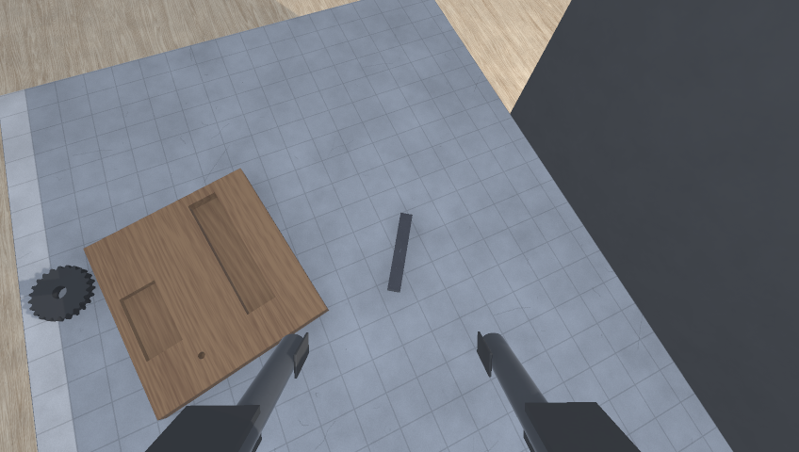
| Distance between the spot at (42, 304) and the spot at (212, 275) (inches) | 6 |
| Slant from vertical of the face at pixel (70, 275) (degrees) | 90 |
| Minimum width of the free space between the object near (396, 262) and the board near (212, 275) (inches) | 2 |
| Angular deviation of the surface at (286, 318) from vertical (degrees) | 90 |
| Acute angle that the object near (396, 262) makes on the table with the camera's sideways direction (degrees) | 81 |
